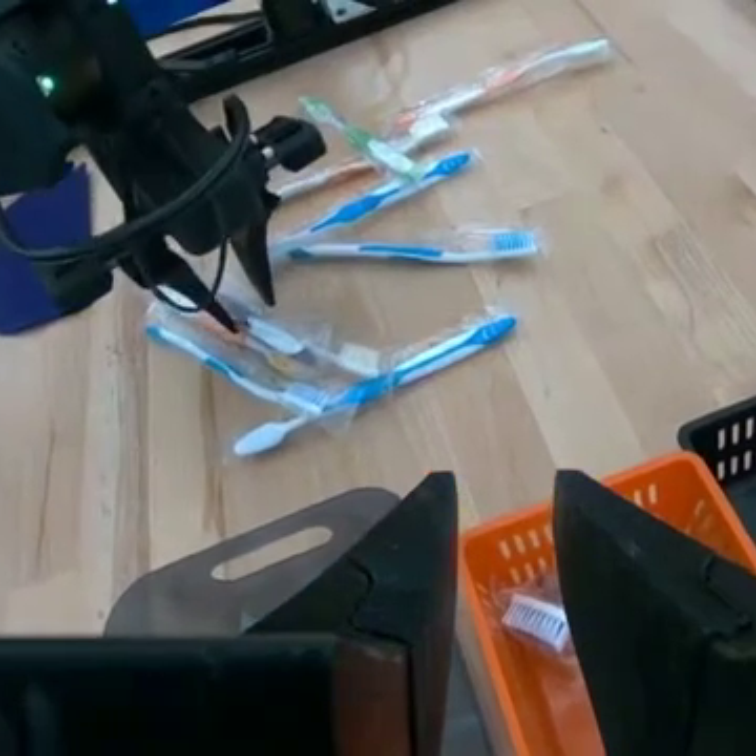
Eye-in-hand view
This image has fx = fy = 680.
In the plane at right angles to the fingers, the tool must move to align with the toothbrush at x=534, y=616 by 1.2 inches right and 5.5 inches down.
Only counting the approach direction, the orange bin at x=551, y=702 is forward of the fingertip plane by 5.2 inches.
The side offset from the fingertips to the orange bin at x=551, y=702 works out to 1.6 inches right.
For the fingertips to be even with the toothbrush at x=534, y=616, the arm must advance 5.5 inches.
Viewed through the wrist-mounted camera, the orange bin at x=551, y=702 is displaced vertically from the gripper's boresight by 7.1 inches down.
